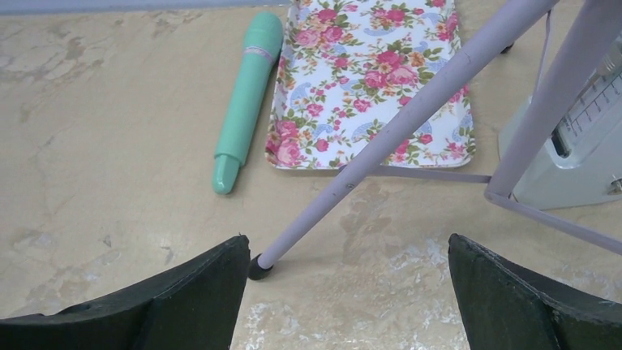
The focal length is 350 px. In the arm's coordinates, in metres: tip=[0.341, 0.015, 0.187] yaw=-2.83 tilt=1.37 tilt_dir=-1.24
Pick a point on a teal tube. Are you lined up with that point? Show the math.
Teal tube: pixel (263, 36)
Where the gripper would land, going straight down: (367, 338)
Offset right in the picture ≈ -0.107 m
Offset up in the picture ≈ 0.321 m
Picture right, in the arm's axes = (cos(yaw), sin(yaw)) = (cos(-2.83), sin(-2.83)) = (-0.952, -0.307)
Picture up, in the arm's axes = (-sin(yaw), cos(yaw)) = (0.307, -0.952)
Move = offset right · picture right + offset up · picture up = -0.107 · (-0.952, -0.307) + 0.321 · (0.307, -0.952) = (0.200, -0.273) m
Goal = tip + move = (0.341, 0.015) + (0.200, -0.273) = (0.541, -0.258) m
Length of the move = √(0.200² + (-0.273)²) = 0.338 m
Lined up (within 0.02 m)? 0.338 ≥ 0.02, so no
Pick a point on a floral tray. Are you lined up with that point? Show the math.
Floral tray: pixel (366, 49)
Where the gripper would land, going straight down: (367, 338)
Offset right in the picture ≈ 0.011 m
Offset up in the picture ≈ 0.331 m
Picture right, in the arm's axes = (cos(yaw), sin(yaw)) = (cos(-2.83), sin(-2.83)) = (-0.952, -0.307)
Picture up, in the arm's axes = (-sin(yaw), cos(yaw)) = (0.307, -0.952)
Move = offset right · picture right + offset up · picture up = 0.011 · (-0.952, -0.307) + 0.331 · (0.307, -0.952) = (0.091, -0.318) m
Goal = tip + move = (0.341, 0.015) + (0.091, -0.318) = (0.432, -0.303) m
Length of the move = √(0.091² + (-0.318)²) = 0.331 m
Lined up (within 0.02 m)? 0.331 ≥ 0.02, so no
